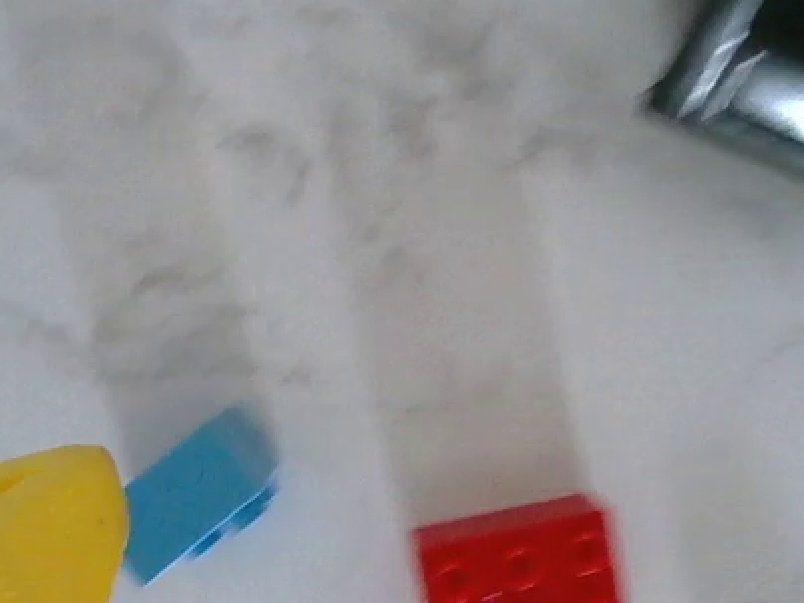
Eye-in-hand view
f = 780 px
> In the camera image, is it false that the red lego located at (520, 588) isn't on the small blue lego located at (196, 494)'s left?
no
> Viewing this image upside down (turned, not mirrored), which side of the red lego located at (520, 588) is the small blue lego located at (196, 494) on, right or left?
right
